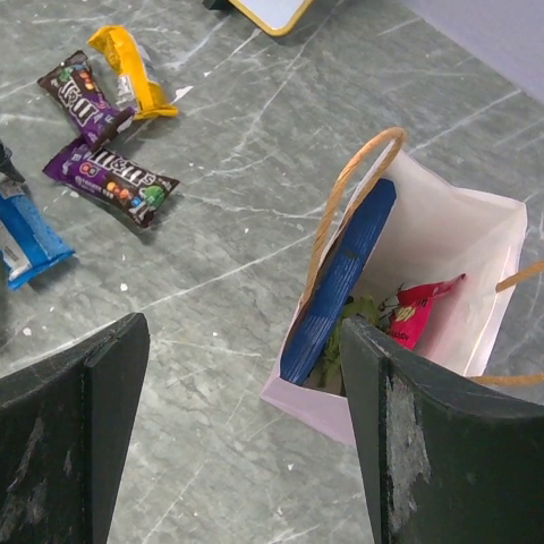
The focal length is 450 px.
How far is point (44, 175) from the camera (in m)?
0.453
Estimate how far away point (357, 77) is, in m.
0.513
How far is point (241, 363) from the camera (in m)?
0.410
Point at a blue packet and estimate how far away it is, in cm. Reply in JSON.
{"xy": [19, 232], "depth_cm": 40.5}
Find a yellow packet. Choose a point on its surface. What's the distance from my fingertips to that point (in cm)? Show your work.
Where the fingertips would meet: at (251, 319), depth ≈ 14.9 cm
Yellow packet: at (137, 84), depth ≈ 45.3 cm
Ahead = object depth − fingertip depth = 45.3 − 14.9 = 30.4 cm
Right of the fingertips ≈ -12.3 cm
Down from the fingertips ≈ -20.5 cm
Straight-line distance = √(ahead² + right² + down²) = √(30.4² + (-12.3)² + (-20.5)²) = 38.7 cm
